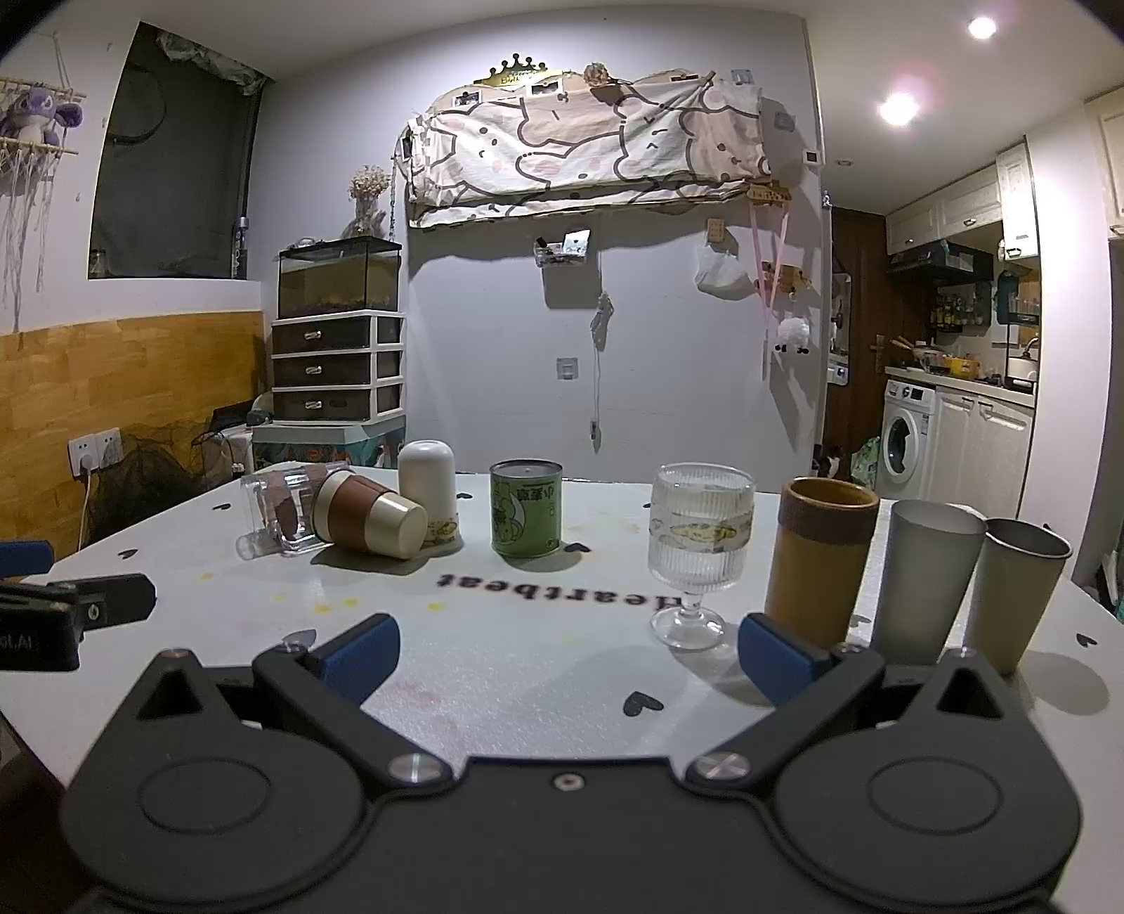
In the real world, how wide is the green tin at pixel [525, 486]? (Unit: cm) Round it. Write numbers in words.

seven centimetres

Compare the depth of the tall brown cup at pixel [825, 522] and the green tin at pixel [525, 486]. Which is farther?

the green tin

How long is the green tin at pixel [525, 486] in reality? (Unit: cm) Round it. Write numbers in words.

ten centimetres

